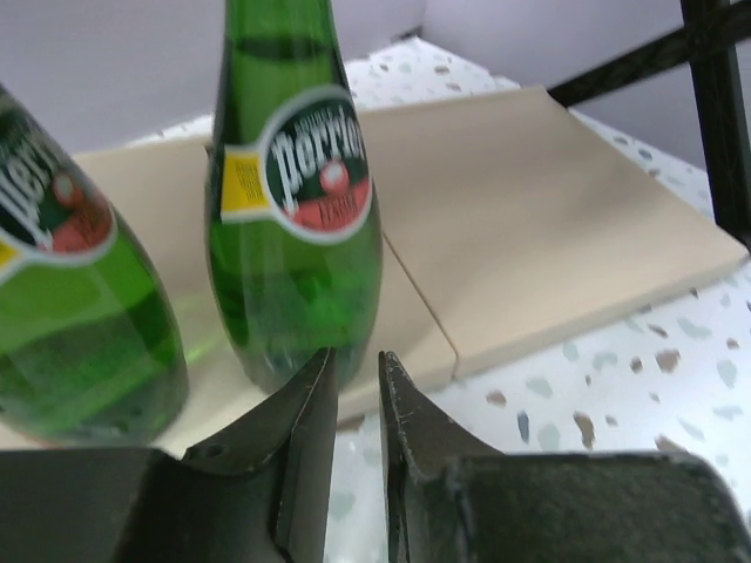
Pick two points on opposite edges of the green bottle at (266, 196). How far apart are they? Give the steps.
Actual span ≈ 5.4 cm
Opposite edges: (207, 196), (374, 196)
Span in the image = 374 - 207 = 167 px
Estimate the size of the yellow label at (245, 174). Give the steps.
Actual span ≈ 1.7 cm
Opposite edges: (245, 154), (245, 211)
Span in the image = 211 - 154 = 57 px
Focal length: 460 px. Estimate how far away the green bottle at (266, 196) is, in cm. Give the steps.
Distance = focal length · actual span / span in the image = 460 · 5.4 / 167 = 14.9 cm
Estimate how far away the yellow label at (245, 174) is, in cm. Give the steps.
Distance = focal length · actual span / span in the image = 460 · 1.7 / 57 = 13.7 cm
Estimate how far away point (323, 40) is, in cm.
11.9
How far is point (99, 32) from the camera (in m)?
0.35
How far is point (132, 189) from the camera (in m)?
0.30
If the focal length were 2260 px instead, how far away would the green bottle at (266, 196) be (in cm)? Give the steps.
Distance = focal length · actual span / span in the image = 2260 · 5.4 / 167 = 73.1 cm
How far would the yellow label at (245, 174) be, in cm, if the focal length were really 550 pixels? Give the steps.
Distance = focal length · actual span / span in the image = 550 · 1.7 / 57 = 16.4 cm
